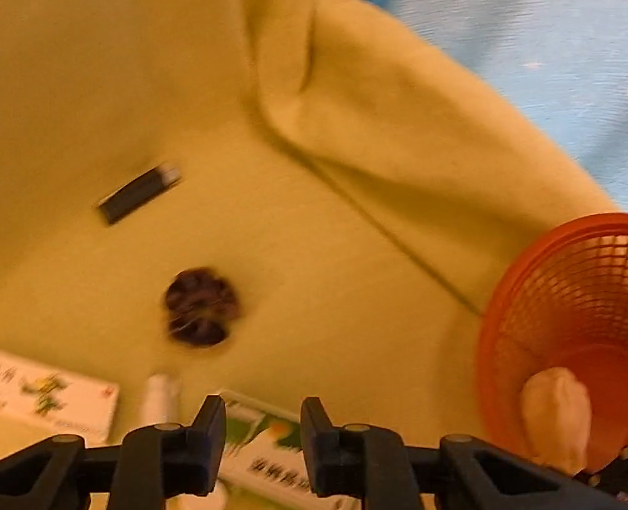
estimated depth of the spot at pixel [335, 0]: 345 millimeters
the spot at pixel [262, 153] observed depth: 439 millimeters
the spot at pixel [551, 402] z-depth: 310 millimeters
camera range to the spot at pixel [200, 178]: 400 millimeters
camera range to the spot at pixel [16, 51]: 194 millimeters
